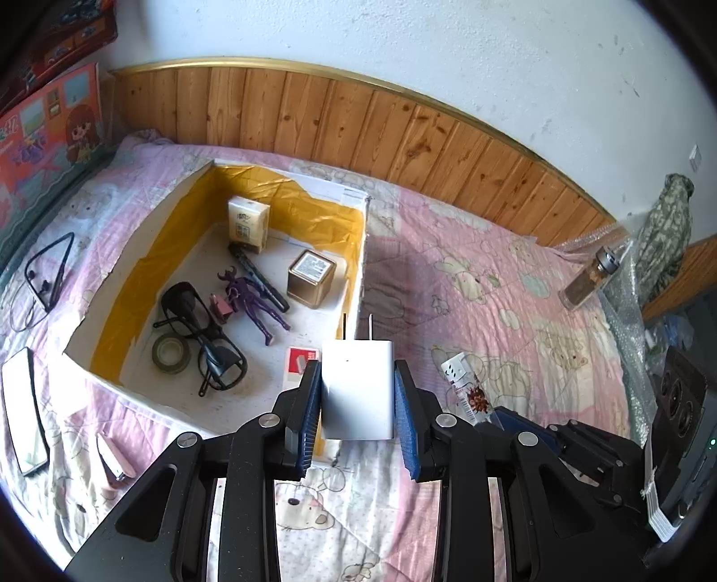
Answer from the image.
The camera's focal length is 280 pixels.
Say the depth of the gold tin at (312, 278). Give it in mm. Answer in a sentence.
The gold tin at (312, 278) has a depth from the camera of 318mm.

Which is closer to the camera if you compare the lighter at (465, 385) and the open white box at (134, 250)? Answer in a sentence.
Between the lighter at (465, 385) and the open white box at (134, 250), the one closer to the camera is the lighter.

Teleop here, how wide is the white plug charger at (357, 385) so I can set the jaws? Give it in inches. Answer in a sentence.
The span of the white plug charger at (357, 385) from edge to edge is 1.1in.

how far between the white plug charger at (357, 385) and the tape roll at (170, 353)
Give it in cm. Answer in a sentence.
The segment joining the white plug charger at (357, 385) and the tape roll at (170, 353) has a length of 25.6cm.

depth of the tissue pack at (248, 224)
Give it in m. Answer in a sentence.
Looking through the camera, the tissue pack at (248, 224) is about 0.339m away.

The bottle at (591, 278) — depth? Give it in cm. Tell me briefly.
The bottle at (591, 278) lies at roughly 48.1cm from the camera.

